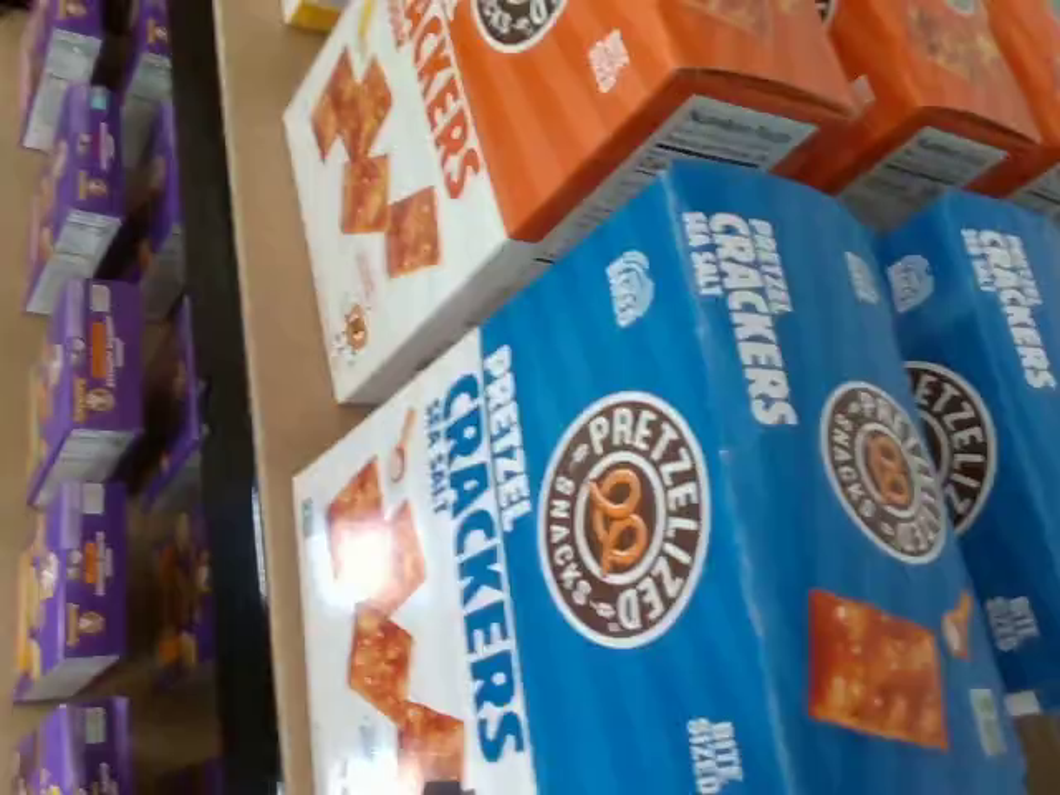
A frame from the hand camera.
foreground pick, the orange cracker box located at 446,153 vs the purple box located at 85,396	The orange cracker box
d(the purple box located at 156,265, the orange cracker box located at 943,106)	84 cm
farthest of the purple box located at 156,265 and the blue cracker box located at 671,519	The purple box
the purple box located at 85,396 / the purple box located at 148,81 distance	45 cm
